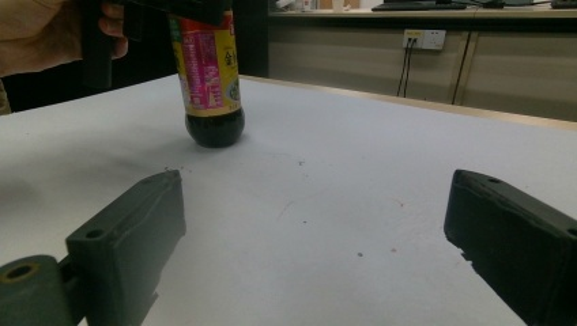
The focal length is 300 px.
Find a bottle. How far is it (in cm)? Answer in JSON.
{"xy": [203, 42], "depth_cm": 26.5}
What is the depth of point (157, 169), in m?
0.289
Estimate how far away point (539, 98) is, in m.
1.224
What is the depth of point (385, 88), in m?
1.514
